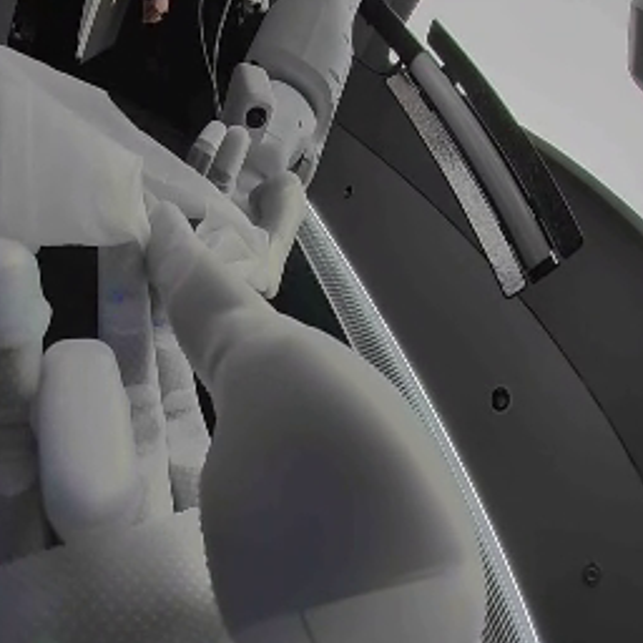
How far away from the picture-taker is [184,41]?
2159mm

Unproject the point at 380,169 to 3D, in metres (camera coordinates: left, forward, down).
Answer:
(-0.391, 2.079, -0.758)

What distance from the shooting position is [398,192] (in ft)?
6.36

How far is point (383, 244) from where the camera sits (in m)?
1.93

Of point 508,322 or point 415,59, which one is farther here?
point 508,322

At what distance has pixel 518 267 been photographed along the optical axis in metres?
0.48

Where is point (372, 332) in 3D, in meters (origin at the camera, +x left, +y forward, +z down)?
(-0.268, 1.769, 0.045)

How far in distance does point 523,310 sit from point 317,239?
4.313 feet

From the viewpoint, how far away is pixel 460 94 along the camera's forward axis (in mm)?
514

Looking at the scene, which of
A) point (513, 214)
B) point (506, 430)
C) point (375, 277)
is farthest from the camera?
point (375, 277)

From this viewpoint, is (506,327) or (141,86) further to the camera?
(141,86)

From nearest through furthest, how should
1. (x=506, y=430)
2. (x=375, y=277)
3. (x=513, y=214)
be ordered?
(x=513, y=214), (x=506, y=430), (x=375, y=277)

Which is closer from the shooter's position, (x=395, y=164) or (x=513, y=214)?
(x=513, y=214)

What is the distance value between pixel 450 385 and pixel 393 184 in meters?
1.01

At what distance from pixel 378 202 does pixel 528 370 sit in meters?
1.16

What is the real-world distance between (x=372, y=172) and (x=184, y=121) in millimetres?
1590

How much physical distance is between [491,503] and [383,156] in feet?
5.44

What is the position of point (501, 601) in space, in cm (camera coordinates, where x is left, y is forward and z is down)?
(-73.6, 105.0, 80.9)

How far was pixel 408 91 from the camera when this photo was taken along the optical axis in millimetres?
561

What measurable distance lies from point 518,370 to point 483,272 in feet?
1.25

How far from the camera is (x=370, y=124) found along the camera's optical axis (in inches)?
88.15

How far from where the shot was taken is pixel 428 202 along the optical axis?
1782mm

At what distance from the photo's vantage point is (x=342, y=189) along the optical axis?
2293 millimetres
